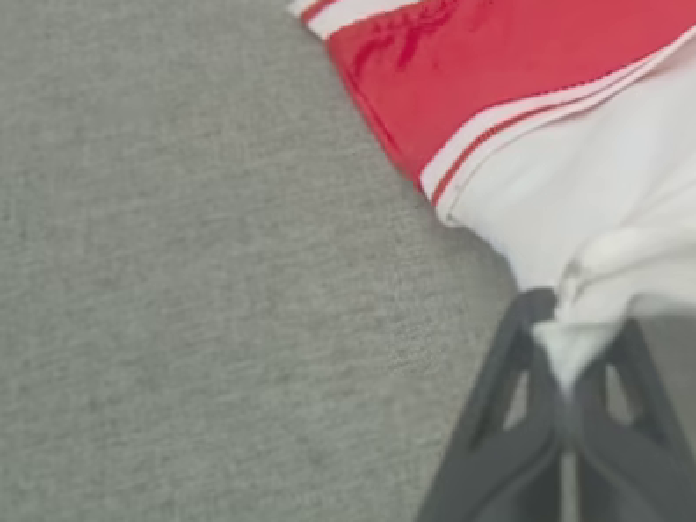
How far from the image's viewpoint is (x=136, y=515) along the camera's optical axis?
20.3 cm

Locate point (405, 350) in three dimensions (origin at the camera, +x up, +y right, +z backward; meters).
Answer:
(-0.021, 0.013, -0.206)

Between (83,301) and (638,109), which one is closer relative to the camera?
(638,109)

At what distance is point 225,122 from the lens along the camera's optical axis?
0.25 metres

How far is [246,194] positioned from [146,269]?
3.0cm

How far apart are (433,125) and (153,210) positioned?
74mm

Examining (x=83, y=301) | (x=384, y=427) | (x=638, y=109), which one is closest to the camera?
(x=638, y=109)

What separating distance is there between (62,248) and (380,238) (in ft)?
0.26

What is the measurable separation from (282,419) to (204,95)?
10.2 centimetres

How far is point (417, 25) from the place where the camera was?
25.4 centimetres

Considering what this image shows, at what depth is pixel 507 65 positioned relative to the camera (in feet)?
0.76

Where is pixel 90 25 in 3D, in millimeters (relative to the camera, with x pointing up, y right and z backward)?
(71, -74, -289)

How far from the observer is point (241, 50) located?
0.27m

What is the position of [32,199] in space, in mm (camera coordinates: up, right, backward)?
(16, -78, -254)

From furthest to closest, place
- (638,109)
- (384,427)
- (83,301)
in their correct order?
(83,301)
(384,427)
(638,109)

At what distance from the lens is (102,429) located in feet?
0.70

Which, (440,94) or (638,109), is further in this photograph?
(440,94)

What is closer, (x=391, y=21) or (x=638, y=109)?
(x=638, y=109)

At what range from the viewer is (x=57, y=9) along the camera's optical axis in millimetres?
298

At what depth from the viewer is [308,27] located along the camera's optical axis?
0.881 feet

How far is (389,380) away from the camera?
0.667 feet

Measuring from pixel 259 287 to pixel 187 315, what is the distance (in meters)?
0.02

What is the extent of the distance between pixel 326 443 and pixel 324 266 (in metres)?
0.04
